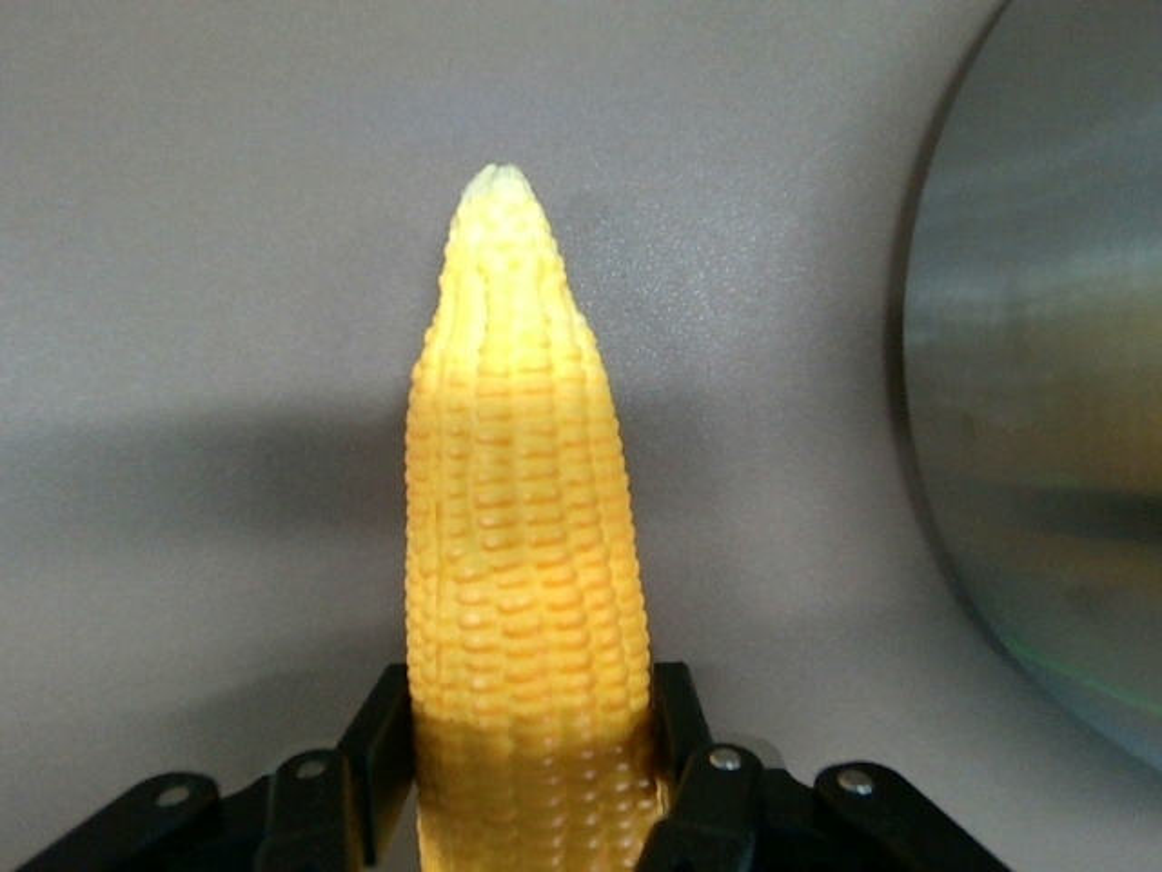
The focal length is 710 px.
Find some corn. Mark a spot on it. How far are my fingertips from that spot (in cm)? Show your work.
Where the fingertips would meet: pixel (539, 694), depth ~ 16.4 cm
Corn: pixel (527, 607), depth ~ 12.9 cm
Ahead = object depth - fingertip depth = 12.9 - 16.4 = -3.5 cm
Right of the fingertips ~ 0.0 cm
Down from the fingertips ~ -2.9 cm
Distance = sqrt(ahead**2 + right**2 + down**2) = sqrt((-3.5)**2 + 0.0**2 + (-2.9)**2) = 4.5 cm
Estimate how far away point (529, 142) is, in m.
0.15
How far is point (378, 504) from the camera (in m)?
0.16
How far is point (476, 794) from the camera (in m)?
0.13
